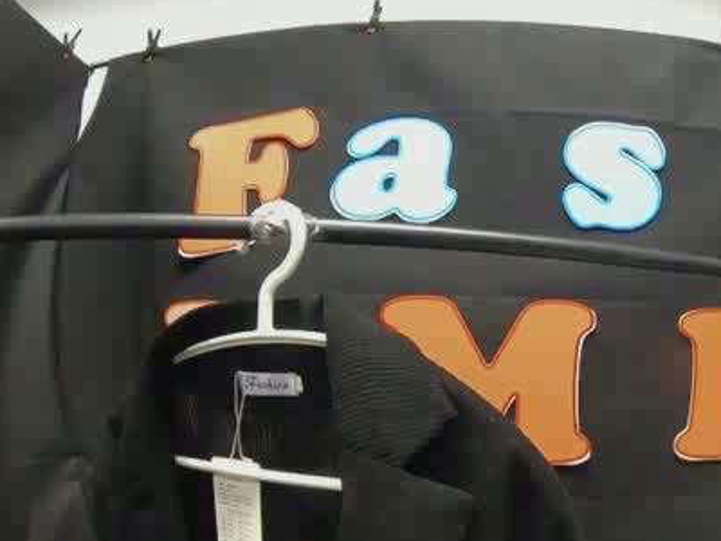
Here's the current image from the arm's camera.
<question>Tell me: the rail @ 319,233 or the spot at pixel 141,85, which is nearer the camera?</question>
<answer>rail @ 319,233</answer>
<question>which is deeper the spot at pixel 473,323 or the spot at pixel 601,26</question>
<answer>spot at pixel 601,26</answer>
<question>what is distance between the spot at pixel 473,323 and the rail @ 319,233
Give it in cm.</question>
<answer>67.0</answer>
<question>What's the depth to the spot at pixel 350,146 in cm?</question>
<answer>119.0</answer>
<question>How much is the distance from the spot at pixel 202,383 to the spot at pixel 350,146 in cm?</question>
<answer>86.3</answer>
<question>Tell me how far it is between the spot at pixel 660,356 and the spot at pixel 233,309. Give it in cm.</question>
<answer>84.4</answer>
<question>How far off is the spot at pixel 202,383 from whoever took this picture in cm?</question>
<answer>41.9</answer>
